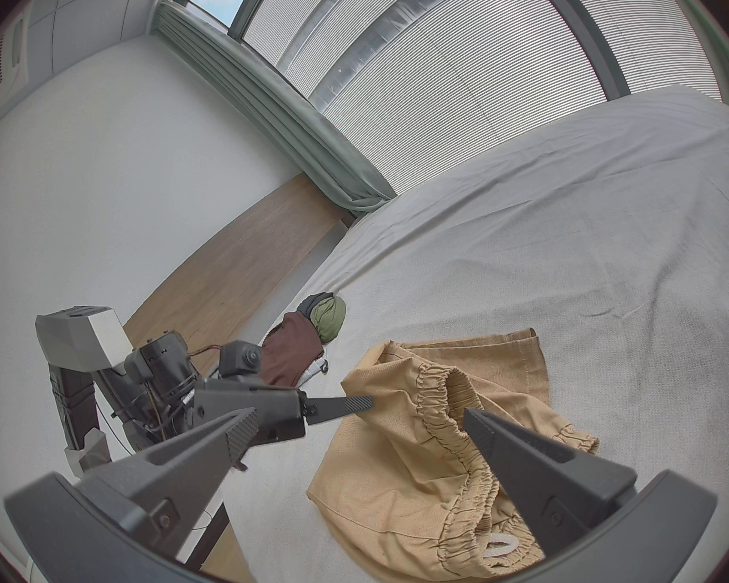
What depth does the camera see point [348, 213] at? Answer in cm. about 143.5 centimetres
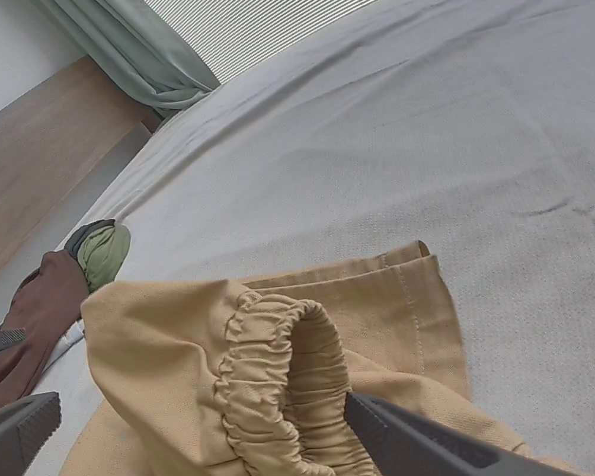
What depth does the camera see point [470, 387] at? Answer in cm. about 12.1 centimetres
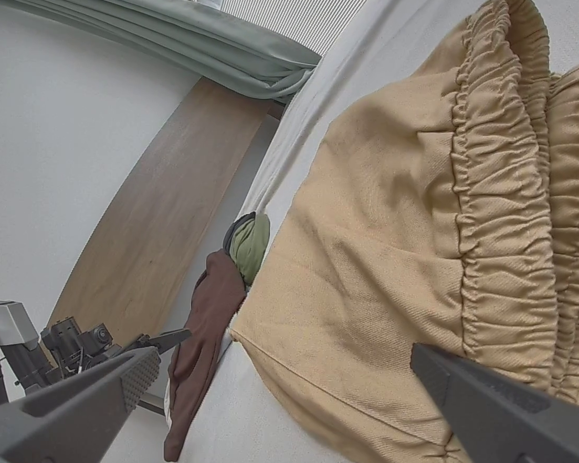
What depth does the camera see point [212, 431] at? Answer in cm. about 29.9 centimetres
